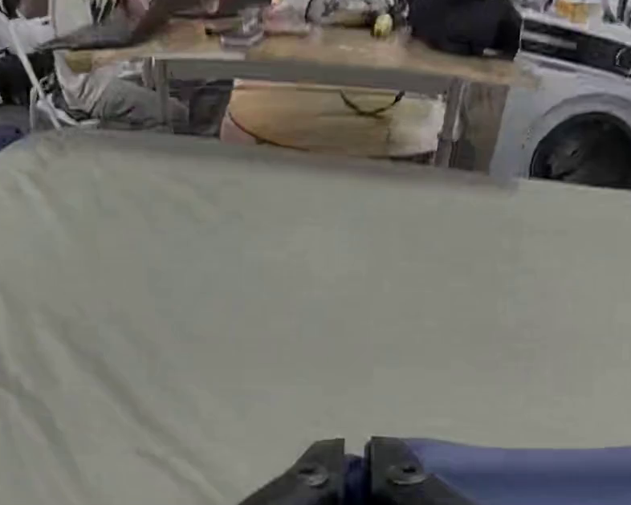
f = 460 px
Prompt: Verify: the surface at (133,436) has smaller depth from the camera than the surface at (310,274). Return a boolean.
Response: true

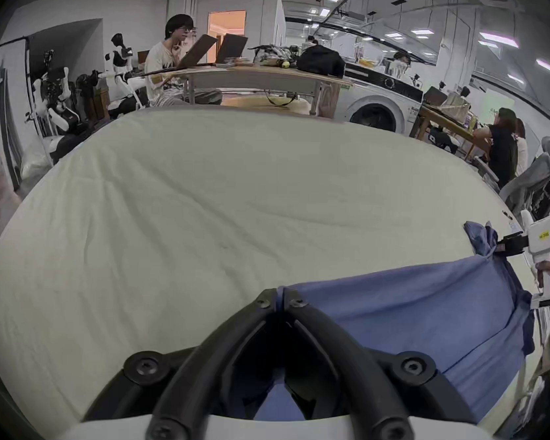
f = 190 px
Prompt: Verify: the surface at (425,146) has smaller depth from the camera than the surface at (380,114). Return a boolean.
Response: true

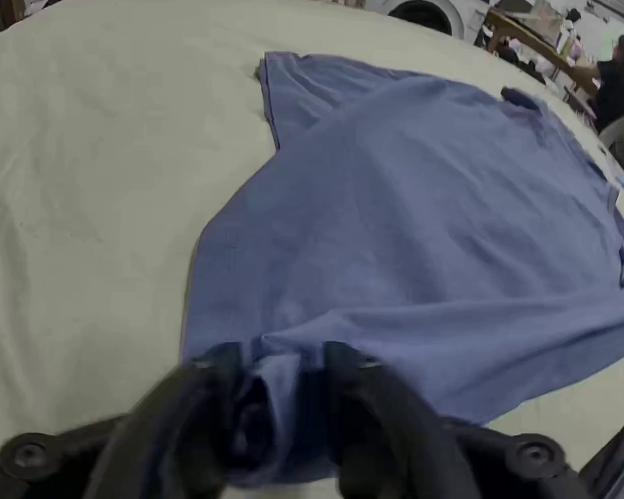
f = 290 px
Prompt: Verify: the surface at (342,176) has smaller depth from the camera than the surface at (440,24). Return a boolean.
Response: true

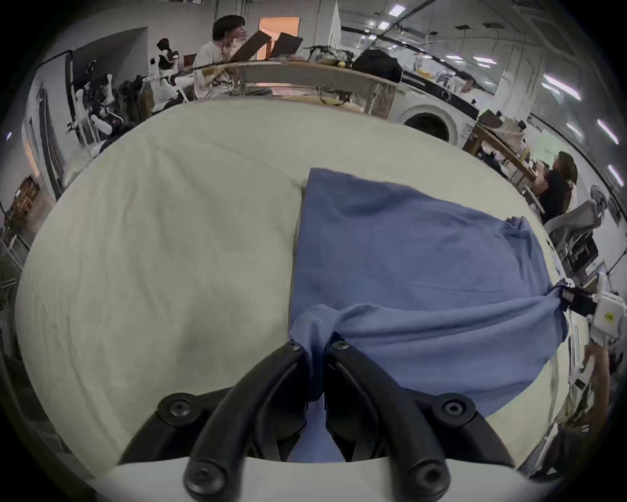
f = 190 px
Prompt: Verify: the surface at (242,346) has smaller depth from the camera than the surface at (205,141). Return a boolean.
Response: true

